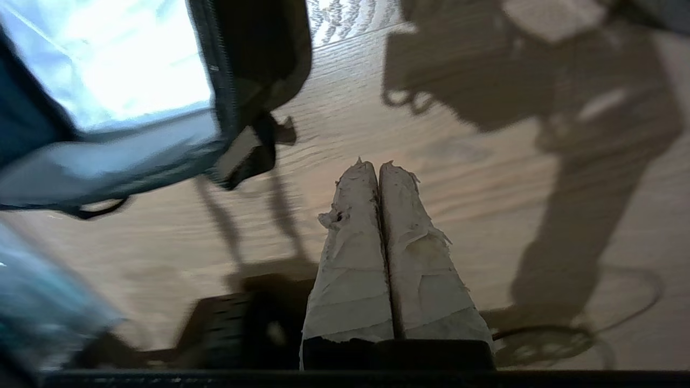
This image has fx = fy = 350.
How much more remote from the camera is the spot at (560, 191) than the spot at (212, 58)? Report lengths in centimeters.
21.0

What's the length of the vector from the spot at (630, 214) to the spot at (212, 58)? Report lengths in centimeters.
51.9

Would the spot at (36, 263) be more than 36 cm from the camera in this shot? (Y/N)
Y

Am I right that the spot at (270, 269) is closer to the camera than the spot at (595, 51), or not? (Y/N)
N

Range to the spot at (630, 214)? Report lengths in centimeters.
44.4

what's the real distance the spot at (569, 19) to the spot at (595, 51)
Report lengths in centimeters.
4.5

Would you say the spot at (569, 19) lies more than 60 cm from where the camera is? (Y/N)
N

